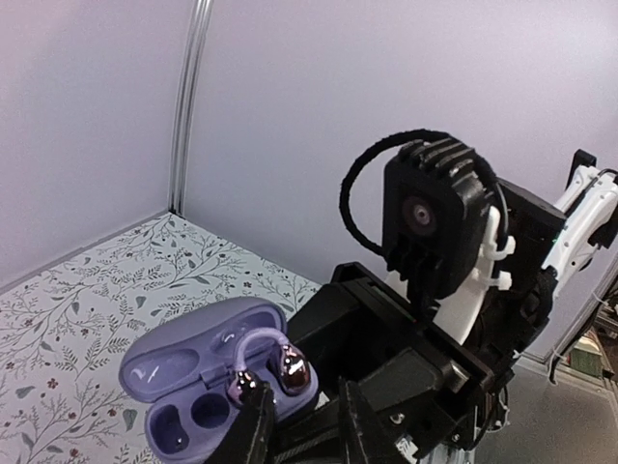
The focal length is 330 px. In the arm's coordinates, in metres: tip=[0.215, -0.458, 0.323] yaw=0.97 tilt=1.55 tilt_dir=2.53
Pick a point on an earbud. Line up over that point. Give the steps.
Earbud: at (288, 364)
Spot straight below the gripper: (301, 406)
Gap right in the picture ≈ -0.007 m
Gap up in the picture ≈ 0.010 m
Picture right, in the arm's axes = (cos(yaw), sin(yaw)) = (cos(0.97), sin(0.97)) = (0.565, 0.825)
Picture up, in the arm's axes = (-sin(yaw), cos(yaw)) = (-0.825, 0.565)
Move = gap right * picture right + gap up * picture up = -0.007 * (0.565, 0.825) + 0.010 * (-0.825, 0.565) = (-0.012, 0.000) m
Target = tip + move = (0.215, -0.458) + (-0.012, 0.000) = (0.203, -0.458) m
Length of the move = sqrt((-0.012)^2 + 0.000^2) = 0.012 m
Lined up before moving (within 0.02 m)? 0.012 < 0.02, so yes
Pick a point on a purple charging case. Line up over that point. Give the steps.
Purple charging case: at (177, 367)
Spot straight below the gripper: (301, 406)
Gap right in the picture ≈ -0.043 m
Gap up in the picture ≈ 0.006 m
Picture right, in the arm's axes = (cos(yaw), sin(yaw)) = (cos(0.97), sin(0.97)) = (0.565, 0.825)
Picture up, in the arm's axes = (-sin(yaw), cos(yaw)) = (-0.825, 0.565)
Move = gap right * picture right + gap up * picture up = -0.043 * (0.565, 0.825) + 0.006 * (-0.825, 0.565) = (-0.029, -0.032) m
Target = tip + move = (0.215, -0.458) + (-0.029, -0.032) = (0.186, -0.490) m
Length of the move = sqrt((-0.029)^2 + (-0.032)^2) = 0.043 m
Lined up before moving (within 0.02 m)? 0.043 >= 0.02, so no
